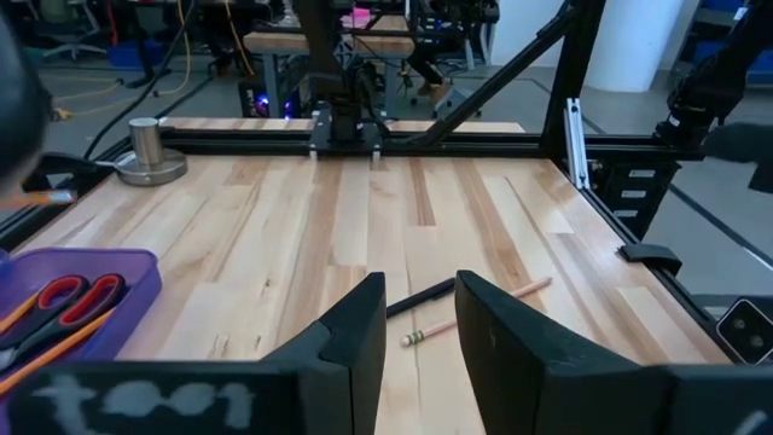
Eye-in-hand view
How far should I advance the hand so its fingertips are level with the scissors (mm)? It's 216 millimetres.
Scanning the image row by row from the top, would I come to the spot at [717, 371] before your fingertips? No.
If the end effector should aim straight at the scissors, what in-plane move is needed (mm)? Move the gripper 304 millimetres to the left and 139 millimetres down.
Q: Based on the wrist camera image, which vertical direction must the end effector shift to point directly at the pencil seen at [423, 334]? In the picture, down.
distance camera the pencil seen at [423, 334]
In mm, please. It's about 355 millimetres away.
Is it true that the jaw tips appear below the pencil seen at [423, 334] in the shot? No.
